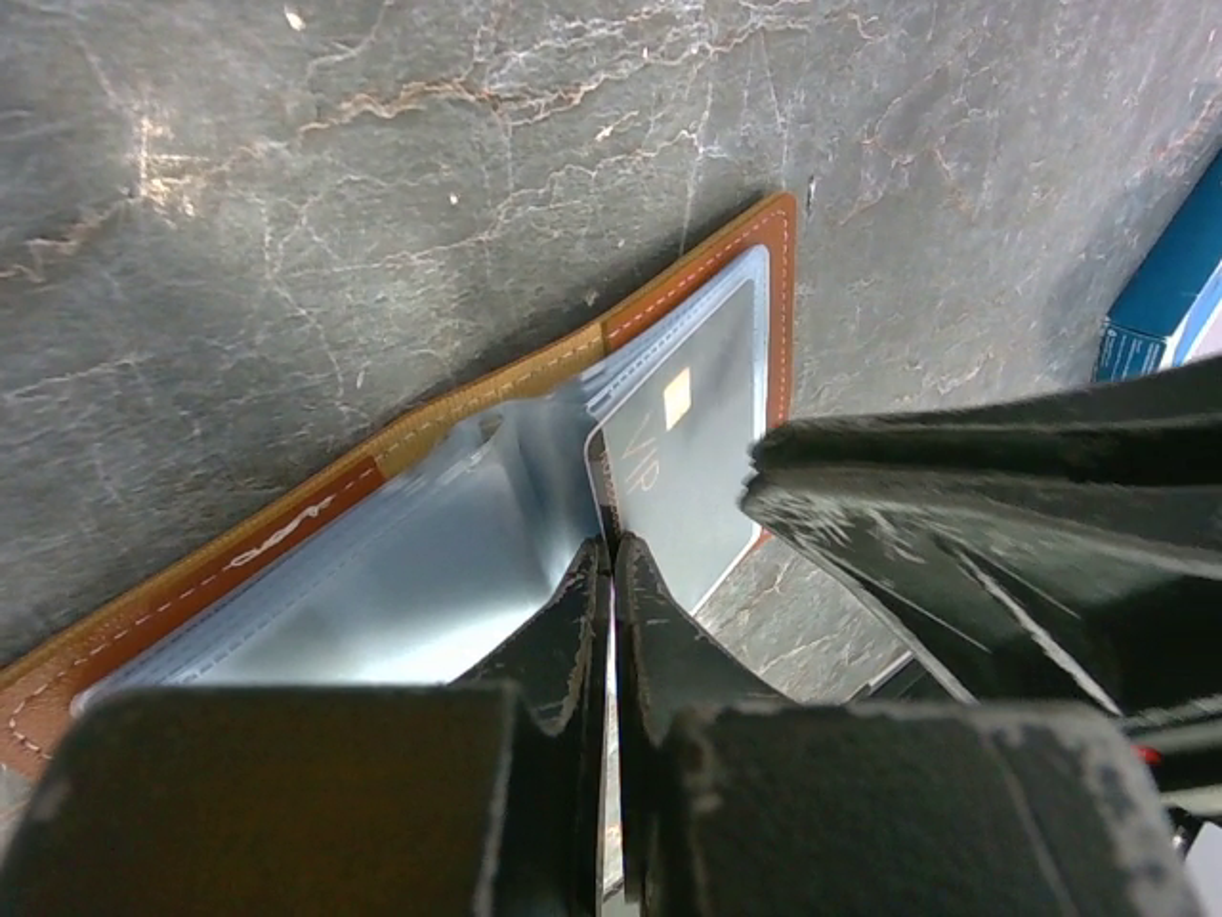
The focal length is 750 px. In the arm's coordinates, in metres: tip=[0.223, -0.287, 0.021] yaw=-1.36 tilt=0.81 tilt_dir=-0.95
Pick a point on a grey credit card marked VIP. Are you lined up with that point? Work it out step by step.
Grey credit card marked VIP: at (682, 449)
Going straight down, the gripper lands at: (566, 528)
Offset right in the image ≈ 0.026 m
Offset up in the image ≈ 0.013 m
Image right, in the arm's axes = (cos(yaw), sin(yaw)) = (cos(-1.36), sin(-1.36)) = (0.209, -0.978)
Image up, in the arm's axes = (-sin(yaw), cos(yaw)) = (0.978, 0.209)
Move = offset right × image right + offset up × image up = 0.026 × (0.209, -0.978) + 0.013 × (0.978, 0.209) = (0.018, -0.023) m
Target = tip + move = (0.223, -0.287) + (0.018, -0.023) = (0.241, -0.310) m
Length of the move = √(0.018² + (-0.023)²) = 0.029 m
Lined up (within 0.02 m)? 0.029 ≥ 0.02, so no
